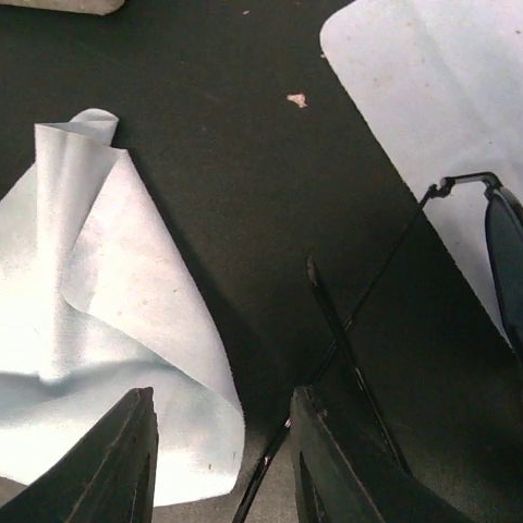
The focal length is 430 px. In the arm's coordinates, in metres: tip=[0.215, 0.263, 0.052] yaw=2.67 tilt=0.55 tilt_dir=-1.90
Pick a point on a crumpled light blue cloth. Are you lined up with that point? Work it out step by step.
Crumpled light blue cloth: at (52, 327)
Where the gripper would land: (233, 383)
Error right in the image ≈ -0.062 m
Error up in the image ≈ 0.016 m
Image right, in the arm's axes = (cos(yaw), sin(yaw)) = (cos(2.67), sin(2.67)) = (-0.891, 0.454)
Image up, in the arm's axes = (-sin(yaw), cos(yaw)) = (-0.454, -0.891)
Move = error right × image right + error up × image up = -0.062 × (-0.891, 0.454) + 0.016 × (-0.454, -0.891) = (0.048, -0.042) m
Target = tip + move = (0.215, 0.263) + (0.048, -0.042) = (0.263, 0.221) m
Distance to move = √(0.048² + (-0.042)²) = 0.064 m
Lined up (within 0.02 m)? 0.064 ≥ 0.02, so no
